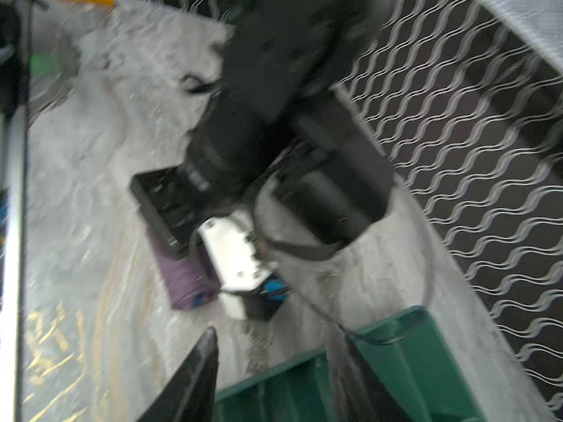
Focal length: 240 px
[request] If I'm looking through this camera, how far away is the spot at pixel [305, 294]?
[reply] Approx. 13.2 in
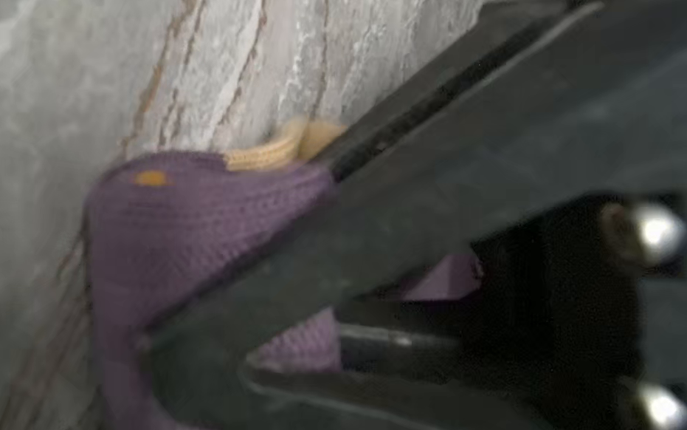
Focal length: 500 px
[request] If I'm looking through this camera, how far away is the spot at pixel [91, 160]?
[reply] Approx. 3.1 in
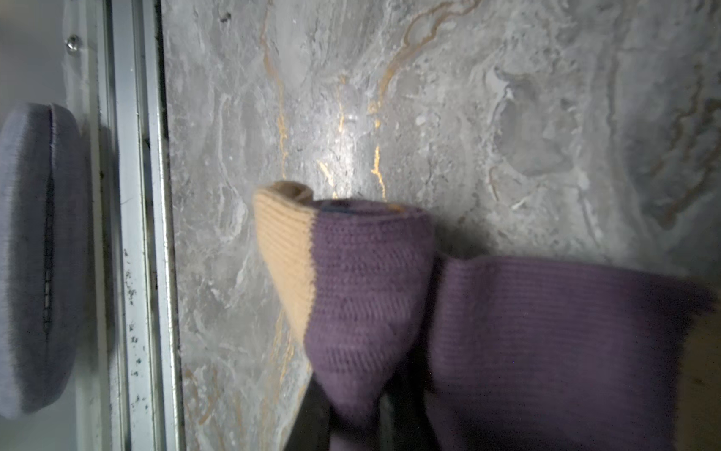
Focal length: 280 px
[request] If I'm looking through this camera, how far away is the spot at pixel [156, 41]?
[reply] Approx. 6.2 in
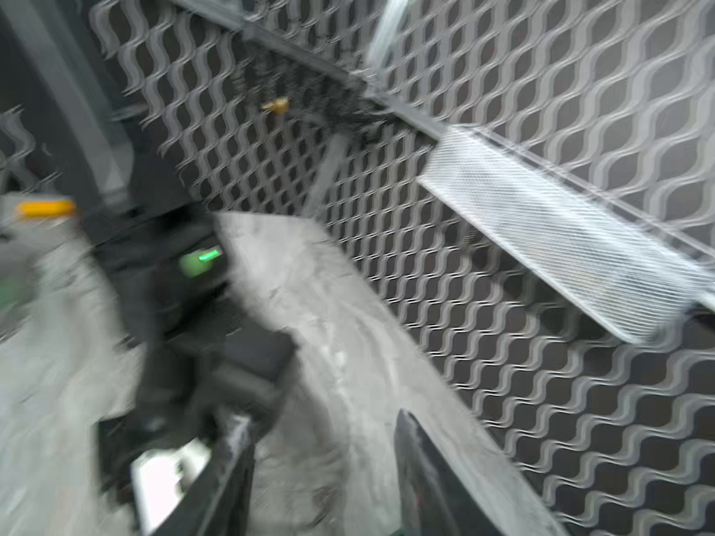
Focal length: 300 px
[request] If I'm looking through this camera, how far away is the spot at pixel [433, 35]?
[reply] Approx. 28.1 in
